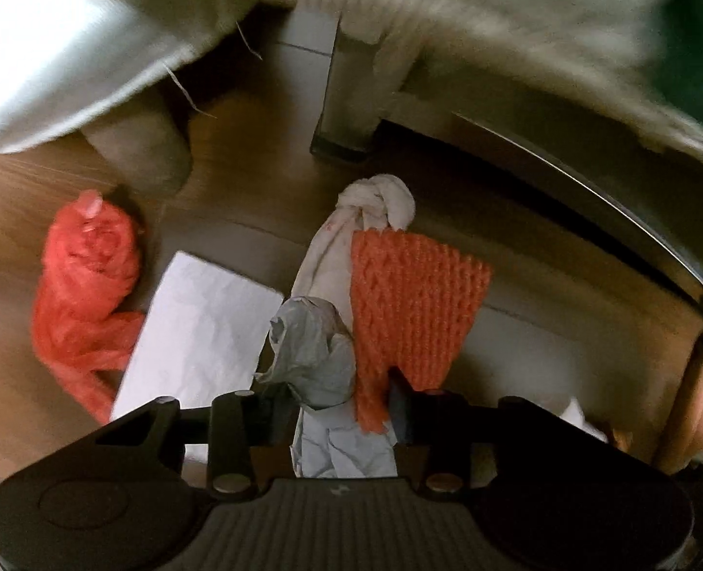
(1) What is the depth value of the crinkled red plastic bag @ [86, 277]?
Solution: 17.4 cm.
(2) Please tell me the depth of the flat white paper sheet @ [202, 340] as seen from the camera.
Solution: 21.8 cm.
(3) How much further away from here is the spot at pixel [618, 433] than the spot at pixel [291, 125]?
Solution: 4.2 cm.
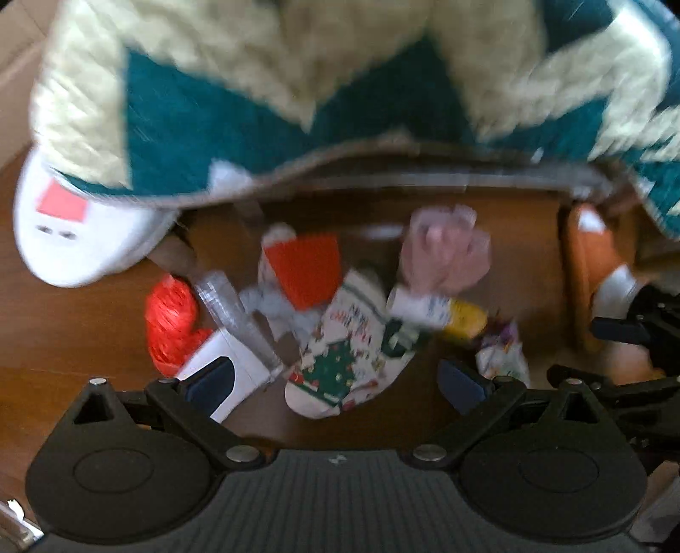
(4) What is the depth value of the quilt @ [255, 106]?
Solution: 15.7 cm.
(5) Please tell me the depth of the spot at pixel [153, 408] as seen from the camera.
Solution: 7.9 cm.
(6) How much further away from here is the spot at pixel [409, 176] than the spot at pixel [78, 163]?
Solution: 18.9 cm.
